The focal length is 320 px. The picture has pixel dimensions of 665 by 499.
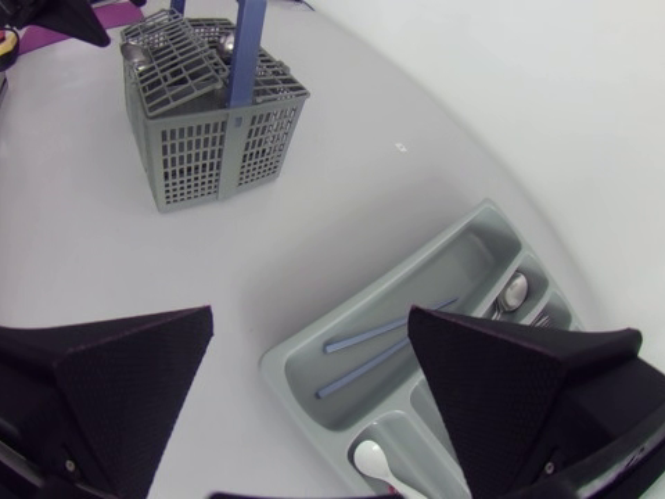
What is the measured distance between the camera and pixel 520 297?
364mm

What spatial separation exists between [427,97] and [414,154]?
0.902 ft

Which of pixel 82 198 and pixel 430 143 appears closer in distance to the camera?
pixel 82 198

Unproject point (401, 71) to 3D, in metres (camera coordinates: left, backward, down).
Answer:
(-0.182, -0.704, -0.453)

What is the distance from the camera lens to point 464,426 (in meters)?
0.07

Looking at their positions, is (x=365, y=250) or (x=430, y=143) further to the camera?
(x=430, y=143)

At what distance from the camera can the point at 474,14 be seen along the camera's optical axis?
496 millimetres

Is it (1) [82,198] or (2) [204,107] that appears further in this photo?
(1) [82,198]

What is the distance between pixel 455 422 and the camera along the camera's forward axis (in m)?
0.07

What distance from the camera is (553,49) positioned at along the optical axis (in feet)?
1.33

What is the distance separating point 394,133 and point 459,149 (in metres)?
0.16

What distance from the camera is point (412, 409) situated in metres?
0.22

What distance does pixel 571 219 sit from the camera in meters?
0.52

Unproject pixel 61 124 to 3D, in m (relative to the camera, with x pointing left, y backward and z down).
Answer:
(0.366, -0.283, -0.166)

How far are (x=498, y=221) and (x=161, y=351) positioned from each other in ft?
1.37

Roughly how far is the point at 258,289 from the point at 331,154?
8.80 inches

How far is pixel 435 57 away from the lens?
0.62 metres
